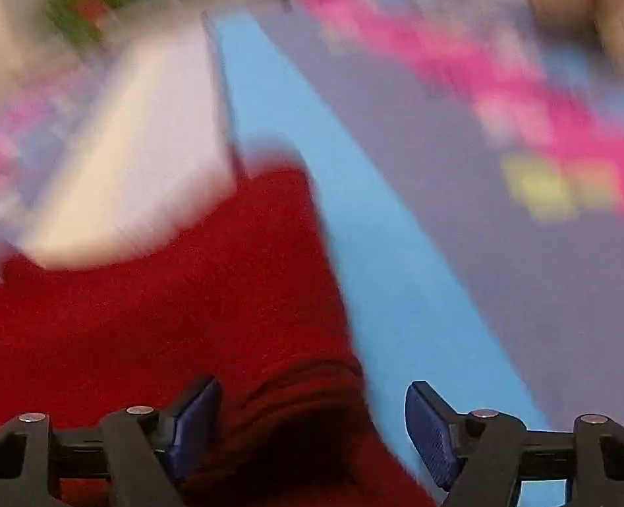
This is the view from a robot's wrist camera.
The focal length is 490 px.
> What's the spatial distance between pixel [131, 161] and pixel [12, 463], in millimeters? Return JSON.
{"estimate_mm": 453}
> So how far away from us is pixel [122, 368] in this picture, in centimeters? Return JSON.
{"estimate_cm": 18.5}
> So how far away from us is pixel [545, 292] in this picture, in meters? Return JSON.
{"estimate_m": 0.215}
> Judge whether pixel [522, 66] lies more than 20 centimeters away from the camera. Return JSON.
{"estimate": true}
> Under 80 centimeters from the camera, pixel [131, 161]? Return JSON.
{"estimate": true}
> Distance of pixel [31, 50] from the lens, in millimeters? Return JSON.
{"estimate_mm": 1673}
